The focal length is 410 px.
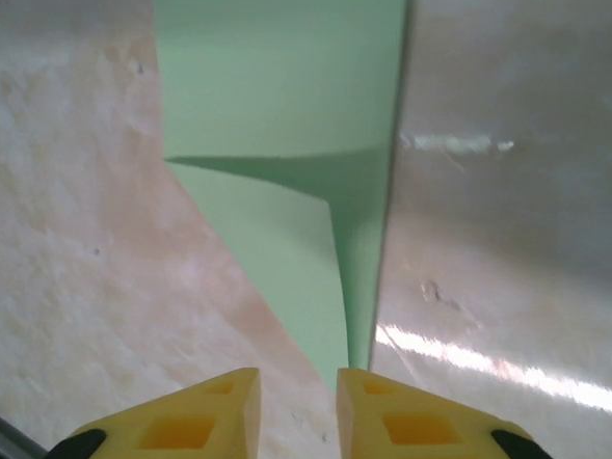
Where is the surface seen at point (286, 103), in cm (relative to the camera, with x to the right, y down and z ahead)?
(-0.7, -4.5, 14.5)

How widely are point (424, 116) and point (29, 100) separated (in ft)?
0.698

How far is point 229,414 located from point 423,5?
0.118 meters

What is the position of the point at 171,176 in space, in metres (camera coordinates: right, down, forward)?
(-0.059, -0.024, 0.179)

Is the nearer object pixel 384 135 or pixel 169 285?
pixel 384 135

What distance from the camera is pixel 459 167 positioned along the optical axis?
123mm

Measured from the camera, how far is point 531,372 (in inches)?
4.92

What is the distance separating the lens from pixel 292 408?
0.174 m

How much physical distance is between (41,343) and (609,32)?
33.0cm

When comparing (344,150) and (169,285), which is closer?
(344,150)

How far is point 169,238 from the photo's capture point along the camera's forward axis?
18.8cm

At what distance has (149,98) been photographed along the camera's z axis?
0.176 metres

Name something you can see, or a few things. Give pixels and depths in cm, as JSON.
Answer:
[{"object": "paper", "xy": [276, 92], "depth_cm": 14.6}]

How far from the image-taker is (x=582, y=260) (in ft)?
0.370

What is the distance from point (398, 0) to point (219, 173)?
0.293ft

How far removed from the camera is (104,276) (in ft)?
0.718

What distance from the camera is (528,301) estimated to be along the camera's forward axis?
0.121 meters

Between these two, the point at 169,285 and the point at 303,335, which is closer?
the point at 303,335
